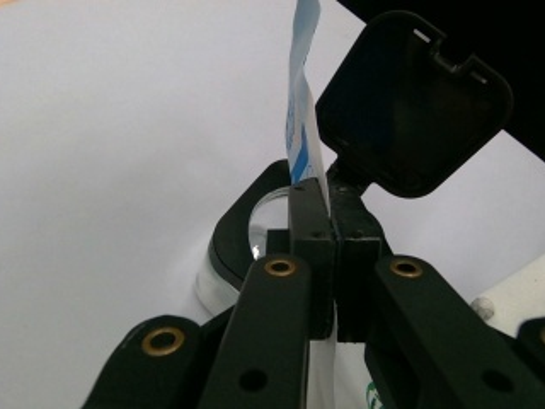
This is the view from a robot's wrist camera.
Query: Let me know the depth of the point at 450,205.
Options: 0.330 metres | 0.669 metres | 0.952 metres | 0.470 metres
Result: 0.330 metres
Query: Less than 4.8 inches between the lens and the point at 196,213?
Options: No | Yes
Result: No
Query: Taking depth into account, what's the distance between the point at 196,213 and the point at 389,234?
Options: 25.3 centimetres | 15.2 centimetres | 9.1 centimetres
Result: 15.2 centimetres
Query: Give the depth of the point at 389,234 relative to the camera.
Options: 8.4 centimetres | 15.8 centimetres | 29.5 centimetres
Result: 29.5 centimetres
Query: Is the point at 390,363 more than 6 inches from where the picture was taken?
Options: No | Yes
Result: No
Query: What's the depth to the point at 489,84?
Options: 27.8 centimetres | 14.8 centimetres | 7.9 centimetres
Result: 14.8 centimetres
